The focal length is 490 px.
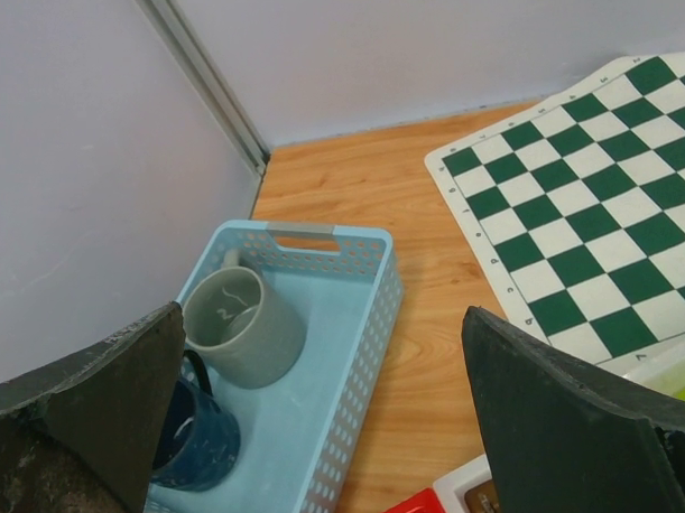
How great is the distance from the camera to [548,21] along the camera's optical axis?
54.0cm

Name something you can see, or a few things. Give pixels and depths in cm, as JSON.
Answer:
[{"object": "pale-blue perforated plastic tray", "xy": [371, 311], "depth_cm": 40.7}]

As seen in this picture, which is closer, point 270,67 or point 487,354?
point 487,354

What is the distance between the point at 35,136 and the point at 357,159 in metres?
0.371

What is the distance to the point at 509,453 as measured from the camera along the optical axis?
11.2 centimetres

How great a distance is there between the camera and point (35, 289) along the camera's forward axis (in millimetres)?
412

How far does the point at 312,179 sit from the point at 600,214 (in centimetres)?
34.9

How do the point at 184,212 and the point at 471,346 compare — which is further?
the point at 184,212

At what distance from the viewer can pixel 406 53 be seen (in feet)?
1.943

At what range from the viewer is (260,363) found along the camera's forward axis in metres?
0.459

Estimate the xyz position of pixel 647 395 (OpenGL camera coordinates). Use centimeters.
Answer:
(5.3, -2.4, -8.4)

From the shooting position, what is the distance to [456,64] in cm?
59.6

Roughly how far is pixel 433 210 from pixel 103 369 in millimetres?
486

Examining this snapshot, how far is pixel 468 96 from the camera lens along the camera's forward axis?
62.8 centimetres

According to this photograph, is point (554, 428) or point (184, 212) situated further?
point (184, 212)

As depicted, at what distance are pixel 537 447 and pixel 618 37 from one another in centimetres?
58.9

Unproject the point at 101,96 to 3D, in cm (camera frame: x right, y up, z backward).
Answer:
(-25.1, 16.6, -49.4)

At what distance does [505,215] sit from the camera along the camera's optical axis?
0.510 m
